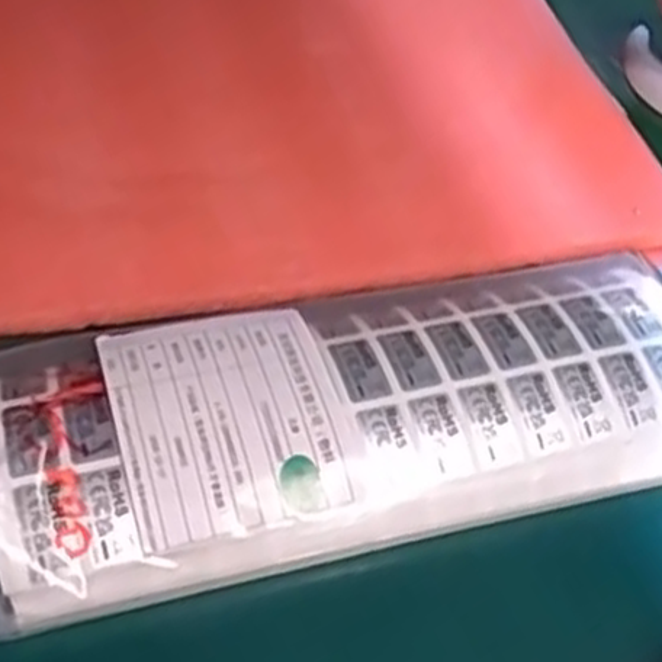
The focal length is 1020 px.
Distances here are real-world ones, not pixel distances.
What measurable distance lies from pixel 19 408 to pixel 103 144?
0.160 metres

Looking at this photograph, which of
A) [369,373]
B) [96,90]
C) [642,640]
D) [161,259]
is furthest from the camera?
[96,90]

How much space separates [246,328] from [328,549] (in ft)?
0.292

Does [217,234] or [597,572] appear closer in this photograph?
[597,572]

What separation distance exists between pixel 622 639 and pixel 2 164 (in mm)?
334

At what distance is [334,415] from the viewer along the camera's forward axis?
0.354 metres

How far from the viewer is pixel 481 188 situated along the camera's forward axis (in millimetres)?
464

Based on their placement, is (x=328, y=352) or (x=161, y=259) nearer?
(x=328, y=352)

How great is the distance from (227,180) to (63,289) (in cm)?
9.1

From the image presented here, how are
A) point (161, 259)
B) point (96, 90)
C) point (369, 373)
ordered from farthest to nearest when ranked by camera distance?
point (96, 90), point (161, 259), point (369, 373)

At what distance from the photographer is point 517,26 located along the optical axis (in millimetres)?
597

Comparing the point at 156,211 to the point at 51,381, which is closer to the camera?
the point at 51,381

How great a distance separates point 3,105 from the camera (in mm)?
515

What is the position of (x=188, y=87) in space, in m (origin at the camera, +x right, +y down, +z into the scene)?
(-0.068, -0.117, 0.506)

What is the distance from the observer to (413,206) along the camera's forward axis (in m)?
0.456

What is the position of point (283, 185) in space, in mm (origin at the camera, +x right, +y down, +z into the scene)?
(-20, -64, 459)

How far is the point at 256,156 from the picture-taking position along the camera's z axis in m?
0.467

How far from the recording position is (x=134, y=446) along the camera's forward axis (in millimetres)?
339

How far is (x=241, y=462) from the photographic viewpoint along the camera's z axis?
0.341 metres

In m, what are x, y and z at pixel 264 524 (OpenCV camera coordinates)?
(-0.022, 0.064, 0.337)

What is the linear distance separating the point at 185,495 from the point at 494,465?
4.20 inches

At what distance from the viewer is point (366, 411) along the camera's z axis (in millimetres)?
358
